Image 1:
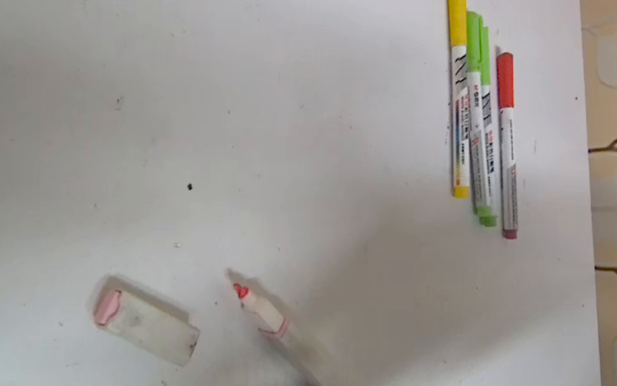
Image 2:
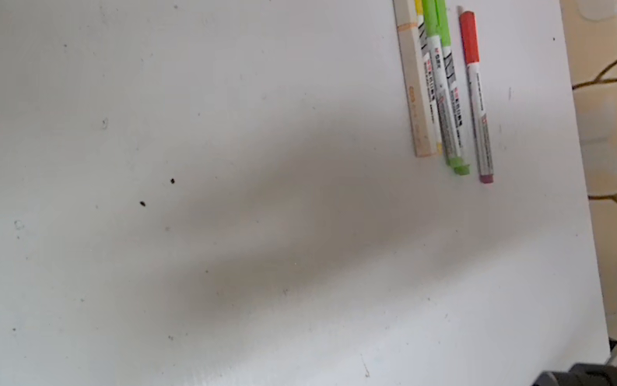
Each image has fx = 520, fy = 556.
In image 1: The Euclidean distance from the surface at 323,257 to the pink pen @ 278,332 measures 2.0 inches.
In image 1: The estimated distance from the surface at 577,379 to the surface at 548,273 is 5.2 inches.
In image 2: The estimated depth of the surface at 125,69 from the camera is 9.5 inches.
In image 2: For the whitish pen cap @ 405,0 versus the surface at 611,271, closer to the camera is the whitish pen cap @ 405,0.
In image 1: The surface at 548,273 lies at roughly 19.5 inches from the camera.
